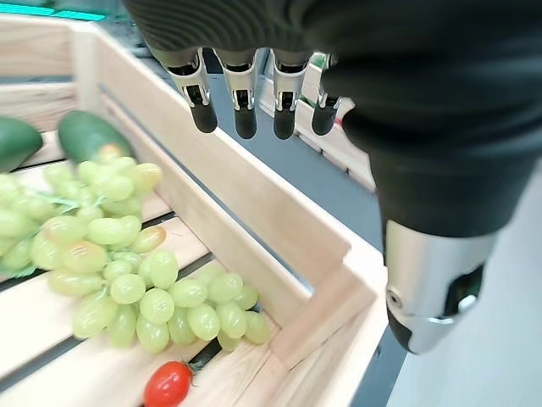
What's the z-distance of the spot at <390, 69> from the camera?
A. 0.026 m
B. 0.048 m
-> B
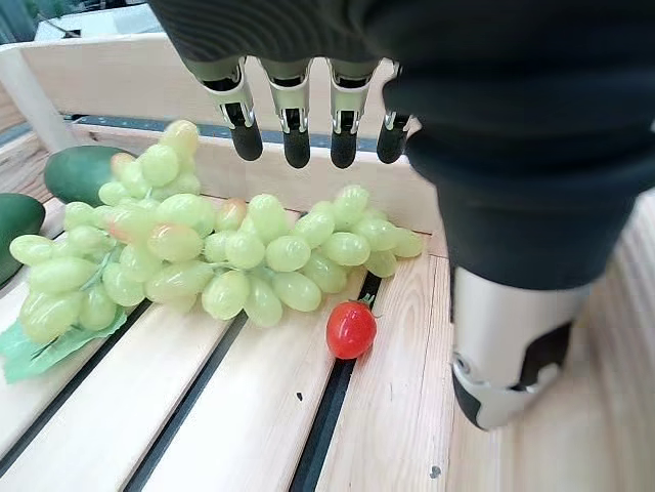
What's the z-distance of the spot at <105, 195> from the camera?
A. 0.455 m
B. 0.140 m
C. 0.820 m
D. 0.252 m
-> D
